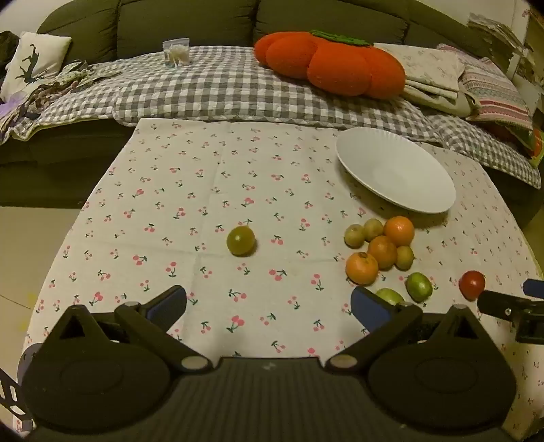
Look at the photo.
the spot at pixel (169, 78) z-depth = 0.442 m
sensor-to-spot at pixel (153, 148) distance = 0.390 m
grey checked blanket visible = Yes
